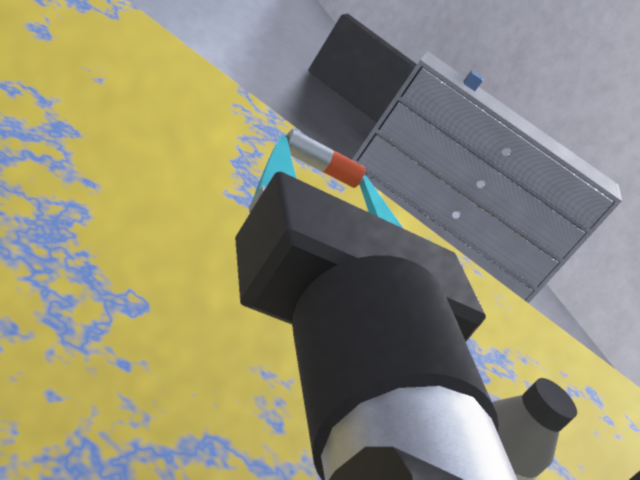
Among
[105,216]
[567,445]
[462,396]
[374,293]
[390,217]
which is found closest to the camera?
[462,396]

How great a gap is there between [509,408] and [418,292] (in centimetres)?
20.1

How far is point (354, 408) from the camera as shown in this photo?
0.263 m

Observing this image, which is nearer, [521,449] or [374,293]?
[374,293]

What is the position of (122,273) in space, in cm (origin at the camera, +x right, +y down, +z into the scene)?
(-13.0, 2.2, 52.0)

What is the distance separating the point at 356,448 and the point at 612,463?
500 mm

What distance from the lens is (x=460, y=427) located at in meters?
0.249

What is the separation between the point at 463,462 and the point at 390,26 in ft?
14.493

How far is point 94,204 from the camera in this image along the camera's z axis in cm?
56.2

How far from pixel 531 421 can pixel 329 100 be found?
132.00 inches

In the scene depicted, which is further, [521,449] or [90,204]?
[90,204]

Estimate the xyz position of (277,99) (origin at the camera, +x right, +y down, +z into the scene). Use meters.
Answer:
(-0.182, -0.602, 3.386)

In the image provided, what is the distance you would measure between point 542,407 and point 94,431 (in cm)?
25.1

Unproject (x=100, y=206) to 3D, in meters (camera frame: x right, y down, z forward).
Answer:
(-0.157, -0.024, 0.564)

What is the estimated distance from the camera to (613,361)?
3133mm

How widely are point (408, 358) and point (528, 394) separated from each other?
0.226 metres

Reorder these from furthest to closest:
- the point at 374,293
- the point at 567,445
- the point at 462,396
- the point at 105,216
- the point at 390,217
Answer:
the point at 567,445
the point at 105,216
the point at 390,217
the point at 374,293
the point at 462,396

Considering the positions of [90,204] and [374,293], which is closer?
[374,293]

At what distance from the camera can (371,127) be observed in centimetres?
375.1

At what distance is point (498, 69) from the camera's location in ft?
12.467

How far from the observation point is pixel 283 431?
1.599 ft

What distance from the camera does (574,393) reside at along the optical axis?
2.413 feet

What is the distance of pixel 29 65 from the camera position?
0.661 metres
